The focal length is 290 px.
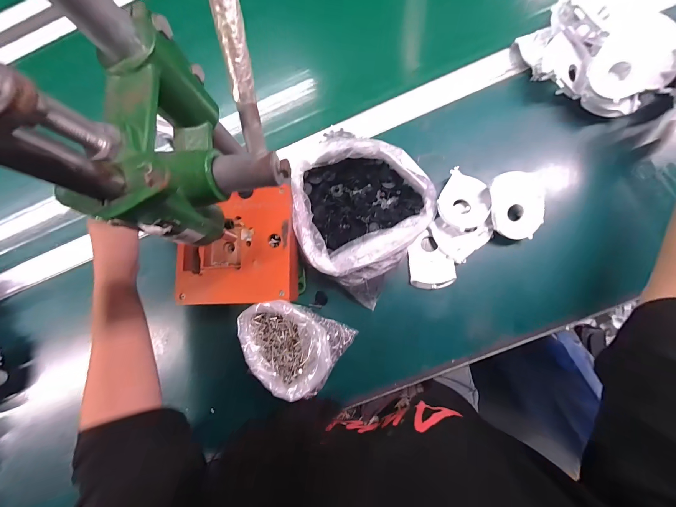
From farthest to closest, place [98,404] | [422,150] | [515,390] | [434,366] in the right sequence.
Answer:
[515,390], [422,150], [434,366], [98,404]

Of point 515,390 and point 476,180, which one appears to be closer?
point 476,180

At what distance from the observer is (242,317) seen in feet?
1.151

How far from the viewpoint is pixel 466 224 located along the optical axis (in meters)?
0.388

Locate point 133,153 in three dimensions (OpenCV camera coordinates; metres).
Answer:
(-0.126, -0.062, 0.178)

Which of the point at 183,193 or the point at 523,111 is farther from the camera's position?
the point at 523,111

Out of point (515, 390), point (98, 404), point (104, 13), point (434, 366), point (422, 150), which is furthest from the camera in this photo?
point (515, 390)

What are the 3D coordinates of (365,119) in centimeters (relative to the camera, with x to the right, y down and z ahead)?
(4.3, -20.7, 44.4)

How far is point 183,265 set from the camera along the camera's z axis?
37.1cm

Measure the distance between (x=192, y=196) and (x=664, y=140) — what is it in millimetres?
594

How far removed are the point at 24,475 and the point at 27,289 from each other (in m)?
0.279

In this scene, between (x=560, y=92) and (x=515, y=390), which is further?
(x=515, y=390)

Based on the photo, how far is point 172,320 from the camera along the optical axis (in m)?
0.437

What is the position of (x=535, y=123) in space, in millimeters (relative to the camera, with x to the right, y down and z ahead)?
(280, -185, 408)

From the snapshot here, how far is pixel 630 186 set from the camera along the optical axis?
0.393 meters

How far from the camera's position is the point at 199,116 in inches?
10.17

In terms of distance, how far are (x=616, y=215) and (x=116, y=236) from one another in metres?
0.659

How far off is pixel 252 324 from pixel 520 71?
0.527 m

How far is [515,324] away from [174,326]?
0.487 meters

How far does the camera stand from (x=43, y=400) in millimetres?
449

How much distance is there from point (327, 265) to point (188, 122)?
0.211 metres

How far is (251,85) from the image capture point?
0.635ft

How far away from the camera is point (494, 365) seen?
0.735 metres
